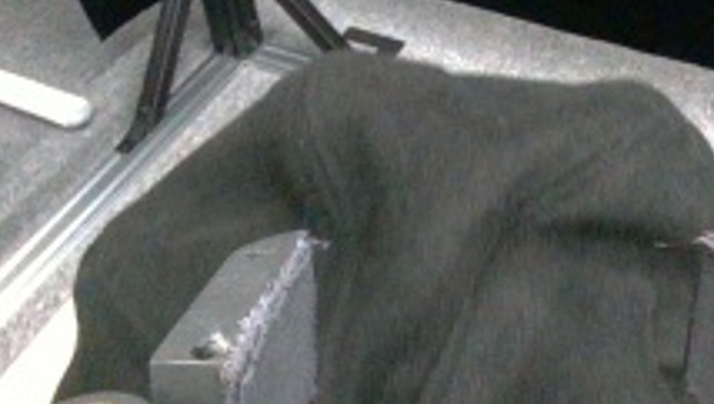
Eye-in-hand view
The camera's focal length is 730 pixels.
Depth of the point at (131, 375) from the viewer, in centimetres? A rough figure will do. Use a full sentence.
Along the camera's viewing axis, the point at (131, 375) is 16 cm out.

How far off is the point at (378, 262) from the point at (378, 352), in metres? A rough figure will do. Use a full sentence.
A string stretched from the point at (378, 352) to the point at (378, 262) would measure 0.02 m.

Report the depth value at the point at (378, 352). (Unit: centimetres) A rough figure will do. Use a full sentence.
Relative to the camera, the point at (378, 352) sits at a depth of 12 cm.

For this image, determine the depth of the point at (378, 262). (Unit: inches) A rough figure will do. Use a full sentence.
The range from the camera to the point at (378, 262) is 5 in.

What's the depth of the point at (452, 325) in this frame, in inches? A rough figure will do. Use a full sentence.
From where the picture was taken, the point at (452, 325) is about 5 in away.

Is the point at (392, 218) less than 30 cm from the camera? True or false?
true

